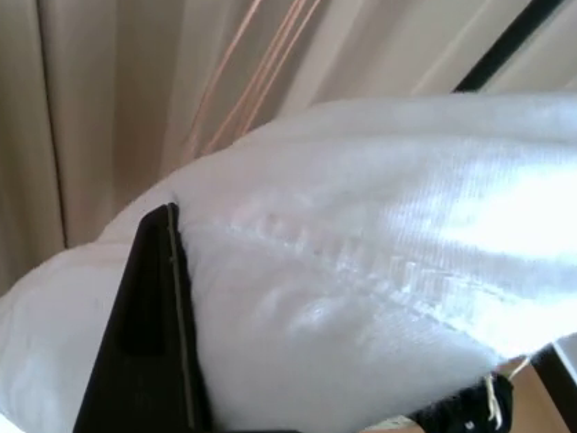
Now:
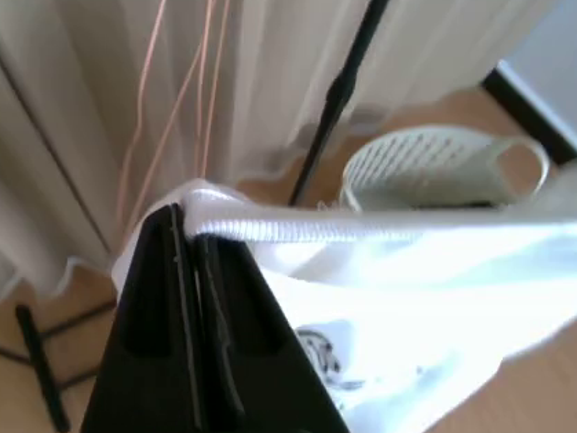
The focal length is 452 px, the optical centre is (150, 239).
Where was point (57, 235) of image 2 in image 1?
[23, 254]
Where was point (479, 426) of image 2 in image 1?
out of view
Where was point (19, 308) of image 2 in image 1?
out of view
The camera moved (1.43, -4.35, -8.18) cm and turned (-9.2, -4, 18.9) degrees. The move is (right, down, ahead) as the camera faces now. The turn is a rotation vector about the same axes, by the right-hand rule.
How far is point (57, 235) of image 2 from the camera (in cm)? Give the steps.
Match in image 1: (23, 254)
Lens distortion: small
Corrected for the turn = (23, 254) rotated by (9.2, 4, -18.9) degrees = (56, 218)
Shift in y = 218 - 235 = -17 px
Pixels from centre = 218 - 239 = -21 px
Depth = (focal length × move down - pixels from centre × move ahead) / shift = (452 × (-4.35) - (-21) × (-8.18)) / (-17) = (-1966.2 - 171.78) / (-17) = -2137.98 / (-17) = 125.8 cm
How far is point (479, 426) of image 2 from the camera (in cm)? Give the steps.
Match in image 1: out of view, so can't triangulate
Estimated depth ≈ 117.7 cm
